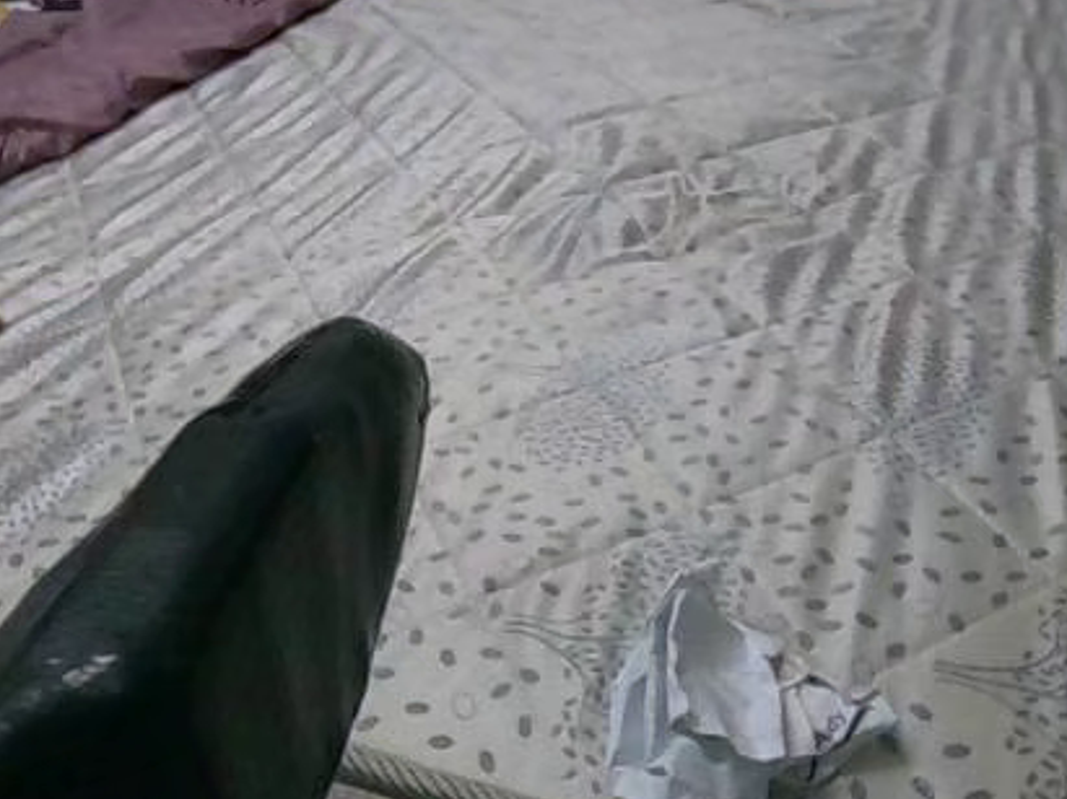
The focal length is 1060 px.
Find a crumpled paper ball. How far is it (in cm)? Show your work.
Pixel: (725, 709)
Edges: (623, 658), (805, 787)
Apparent span = sqrt((805 - 623)^2 + (787 - 658)^2) = 223 px
Physical span ≈ 7.0 cm
Distance from the camera = focal length * physical span / apparent span = 1060 * 7.0 / 223 = 33.3 cm
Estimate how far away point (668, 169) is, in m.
0.688
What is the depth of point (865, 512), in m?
0.427
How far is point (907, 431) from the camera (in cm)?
46.6
